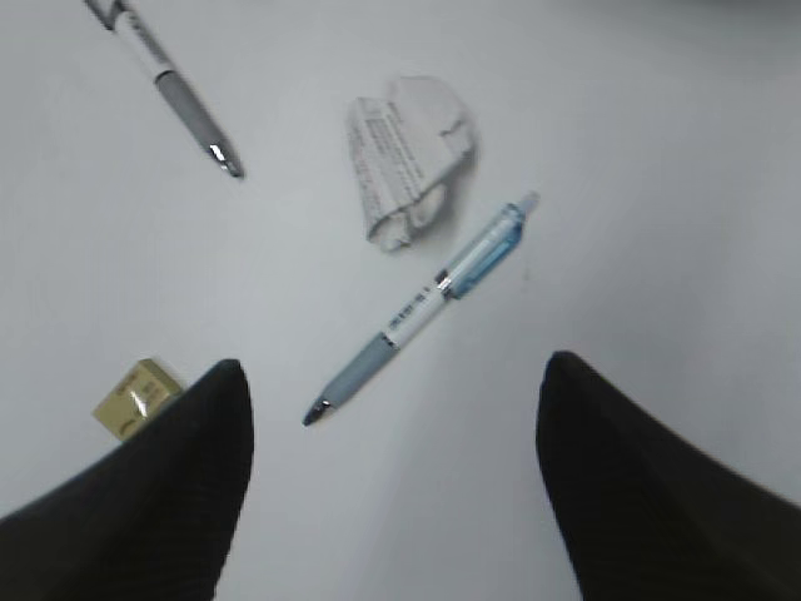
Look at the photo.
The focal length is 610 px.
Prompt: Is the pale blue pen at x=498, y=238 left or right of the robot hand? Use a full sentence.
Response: To grasp the pale blue pen at x=498, y=238, the jaws have to slide right.

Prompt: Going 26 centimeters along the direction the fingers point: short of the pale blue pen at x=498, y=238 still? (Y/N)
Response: N

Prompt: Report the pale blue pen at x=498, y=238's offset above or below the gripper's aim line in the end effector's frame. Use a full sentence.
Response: In the gripper's own frame, the vertical correction needed to align with the pale blue pen at x=498, y=238 is 2.2 centimeters down.

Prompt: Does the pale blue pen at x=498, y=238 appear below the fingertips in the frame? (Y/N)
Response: N.

